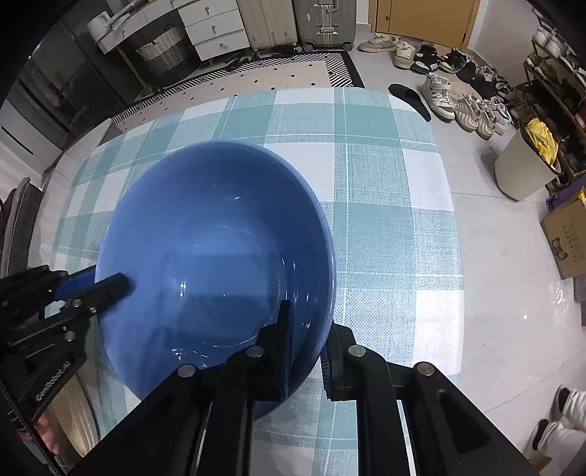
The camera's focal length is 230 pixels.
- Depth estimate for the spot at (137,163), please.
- 0.253 m
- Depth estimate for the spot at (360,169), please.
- 0.205 m
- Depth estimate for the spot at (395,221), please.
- 0.189 m
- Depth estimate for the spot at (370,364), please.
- 0.070 m
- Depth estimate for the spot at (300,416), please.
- 0.154 m
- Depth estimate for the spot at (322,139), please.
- 0.220 m
